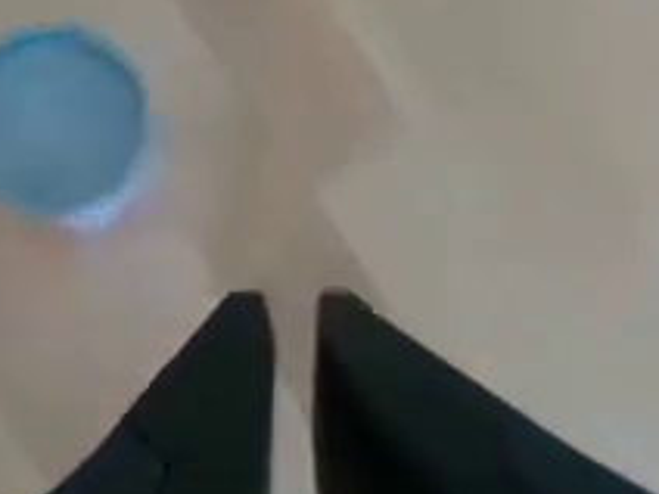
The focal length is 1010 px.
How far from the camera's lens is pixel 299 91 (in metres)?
0.387

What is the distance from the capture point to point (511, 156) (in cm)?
39.6

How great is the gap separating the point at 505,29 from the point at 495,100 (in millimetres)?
29

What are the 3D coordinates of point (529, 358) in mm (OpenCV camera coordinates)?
(73, 41, 392)

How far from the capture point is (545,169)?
39.8 centimetres

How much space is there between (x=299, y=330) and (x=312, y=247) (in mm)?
32

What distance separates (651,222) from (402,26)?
0.120 metres

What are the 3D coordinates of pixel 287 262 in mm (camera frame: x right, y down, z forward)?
(-17, 5, 382)

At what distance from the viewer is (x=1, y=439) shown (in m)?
0.363

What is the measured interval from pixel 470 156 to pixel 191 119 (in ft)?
0.354

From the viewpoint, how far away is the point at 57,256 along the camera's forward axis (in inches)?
14.58

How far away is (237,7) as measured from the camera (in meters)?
0.386

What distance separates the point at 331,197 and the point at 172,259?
6.4 centimetres

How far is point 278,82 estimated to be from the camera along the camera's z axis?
0.386 metres

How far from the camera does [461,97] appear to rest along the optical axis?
0.395 meters

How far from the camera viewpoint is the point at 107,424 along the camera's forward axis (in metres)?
0.369

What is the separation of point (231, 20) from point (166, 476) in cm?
33.7

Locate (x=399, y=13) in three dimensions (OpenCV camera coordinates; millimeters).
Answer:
(26, -91, 395)
